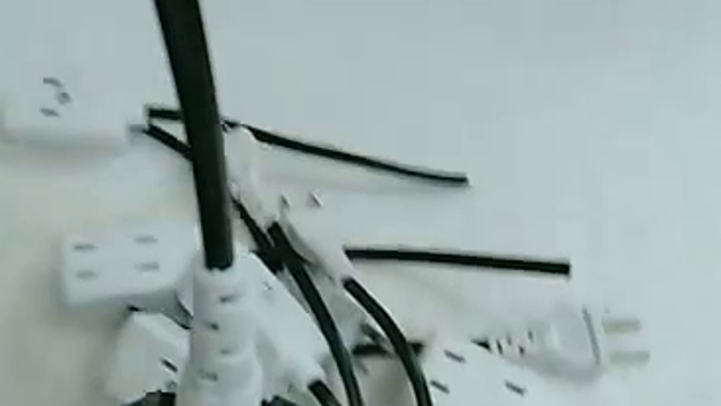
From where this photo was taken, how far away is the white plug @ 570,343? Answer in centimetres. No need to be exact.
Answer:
31
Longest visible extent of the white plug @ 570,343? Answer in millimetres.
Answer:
52
